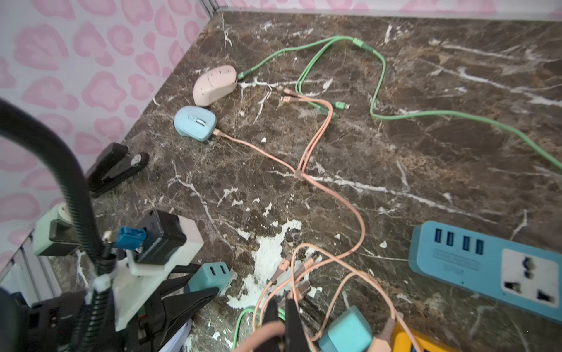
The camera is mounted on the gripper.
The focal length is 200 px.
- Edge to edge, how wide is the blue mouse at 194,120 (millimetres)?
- Around 58 mm.
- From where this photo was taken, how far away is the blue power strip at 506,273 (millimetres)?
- Around 171 mm.
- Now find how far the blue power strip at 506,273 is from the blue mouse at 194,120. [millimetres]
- Around 450 mm.
